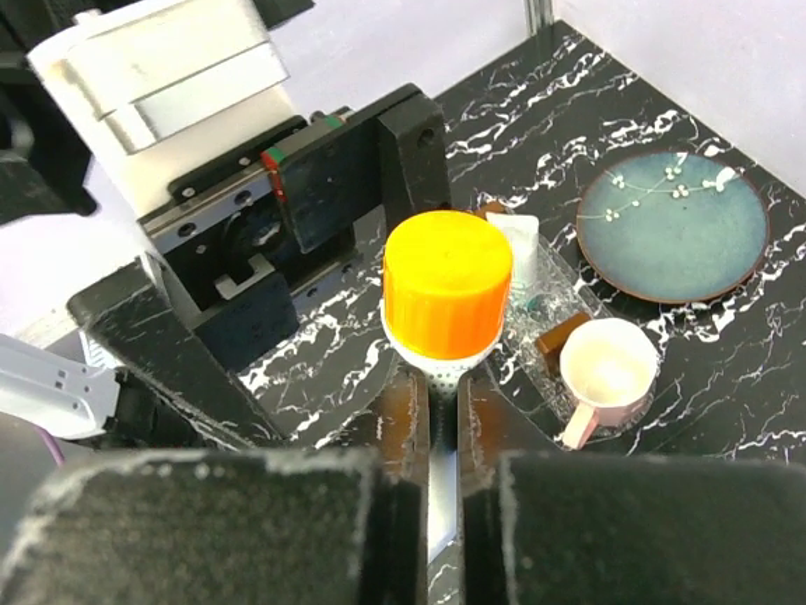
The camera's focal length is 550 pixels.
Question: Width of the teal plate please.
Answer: ~21.1 cm

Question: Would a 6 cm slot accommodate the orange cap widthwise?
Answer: yes

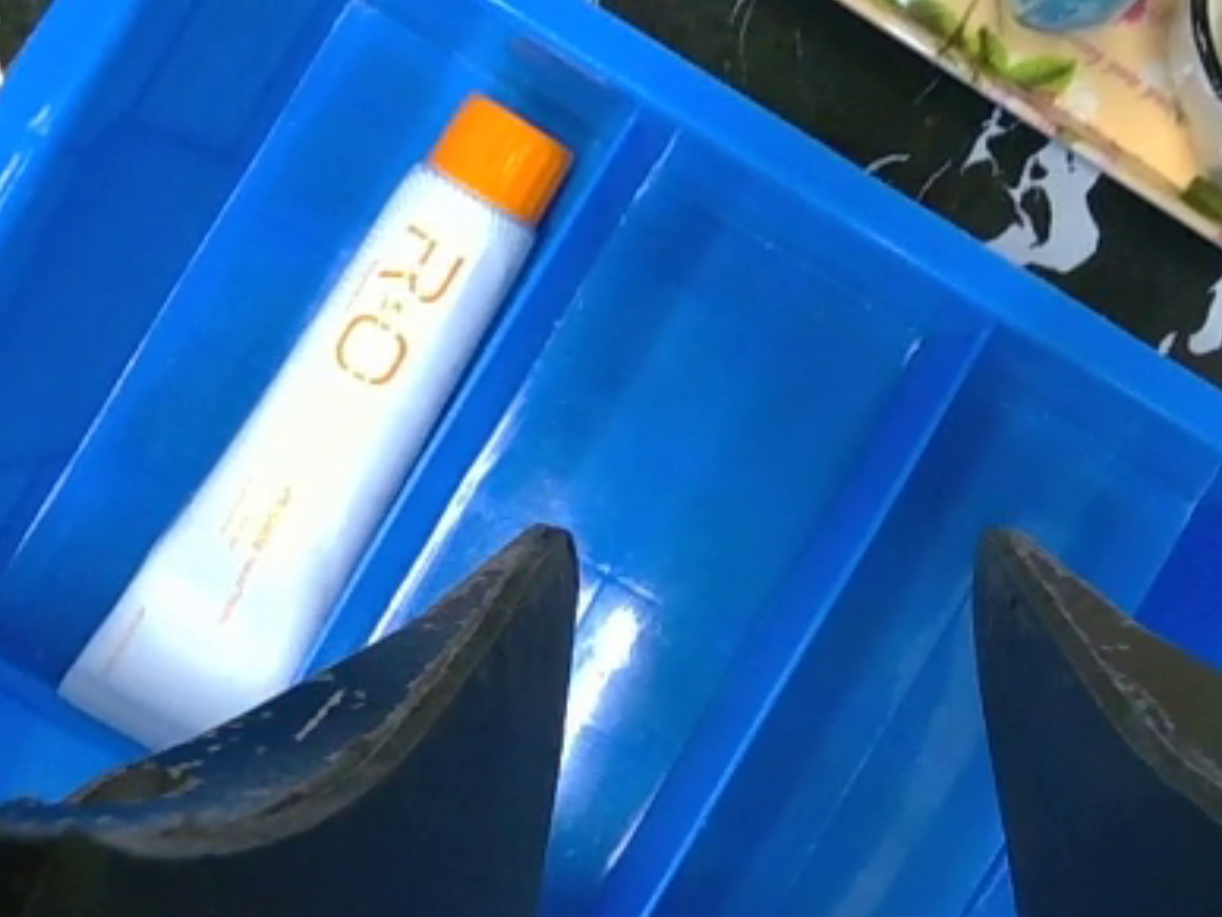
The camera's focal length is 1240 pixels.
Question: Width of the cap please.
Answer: ~1.8 cm

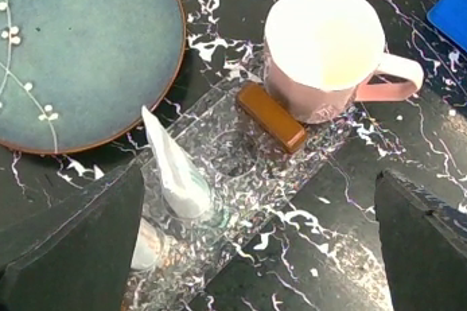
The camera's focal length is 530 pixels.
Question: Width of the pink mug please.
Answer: ~9.1 cm

